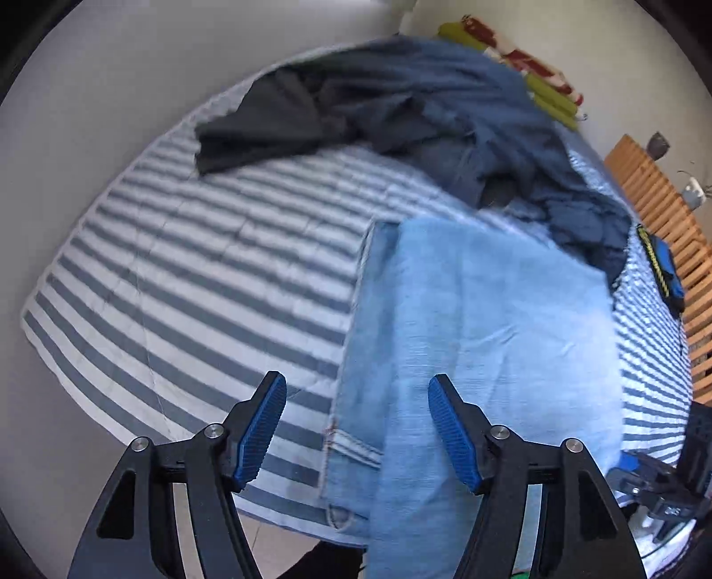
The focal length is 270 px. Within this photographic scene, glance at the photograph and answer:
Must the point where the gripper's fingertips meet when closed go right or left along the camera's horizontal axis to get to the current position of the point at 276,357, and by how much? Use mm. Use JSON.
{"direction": "left", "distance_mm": 48}

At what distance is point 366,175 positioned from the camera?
25.3 centimetres

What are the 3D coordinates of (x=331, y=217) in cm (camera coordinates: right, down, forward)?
(-2.0, -7.0, 22.0)

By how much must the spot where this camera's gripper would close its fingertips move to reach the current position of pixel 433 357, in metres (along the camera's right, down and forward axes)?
(0.041, -0.006, 0.007)

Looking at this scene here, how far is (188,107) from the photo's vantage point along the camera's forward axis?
0.806 feet

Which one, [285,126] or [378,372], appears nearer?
[378,372]

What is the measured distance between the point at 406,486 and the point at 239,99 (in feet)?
1.561

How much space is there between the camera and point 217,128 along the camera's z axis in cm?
20.6

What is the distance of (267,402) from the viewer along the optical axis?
8.6 centimetres

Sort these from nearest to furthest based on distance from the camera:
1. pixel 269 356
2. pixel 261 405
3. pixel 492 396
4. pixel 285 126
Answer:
pixel 261 405 → pixel 492 396 → pixel 269 356 → pixel 285 126

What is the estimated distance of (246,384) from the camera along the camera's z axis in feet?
0.495

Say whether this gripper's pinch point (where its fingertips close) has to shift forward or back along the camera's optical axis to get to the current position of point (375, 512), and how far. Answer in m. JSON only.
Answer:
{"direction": "back", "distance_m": 0.027}

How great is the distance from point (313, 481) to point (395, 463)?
0.179ft

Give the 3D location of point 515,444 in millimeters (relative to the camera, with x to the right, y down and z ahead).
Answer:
(45, 40, 60)

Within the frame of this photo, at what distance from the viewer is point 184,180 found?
21.3 centimetres

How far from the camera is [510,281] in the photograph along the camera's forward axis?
0.544ft

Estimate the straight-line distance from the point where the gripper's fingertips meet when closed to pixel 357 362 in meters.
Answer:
0.011

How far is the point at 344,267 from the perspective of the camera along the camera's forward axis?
20.0 centimetres

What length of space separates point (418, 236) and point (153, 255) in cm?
20.1

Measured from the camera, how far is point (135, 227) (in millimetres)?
181

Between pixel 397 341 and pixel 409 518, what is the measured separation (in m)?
0.093

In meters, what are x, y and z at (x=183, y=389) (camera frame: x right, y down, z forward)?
(-0.106, 0.054, 0.140)

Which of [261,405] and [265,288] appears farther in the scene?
[265,288]

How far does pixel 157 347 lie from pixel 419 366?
16.5 centimetres

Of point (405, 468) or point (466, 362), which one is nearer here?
point (405, 468)

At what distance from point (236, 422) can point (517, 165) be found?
322mm

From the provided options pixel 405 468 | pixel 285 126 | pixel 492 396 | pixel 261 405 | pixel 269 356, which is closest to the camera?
pixel 261 405
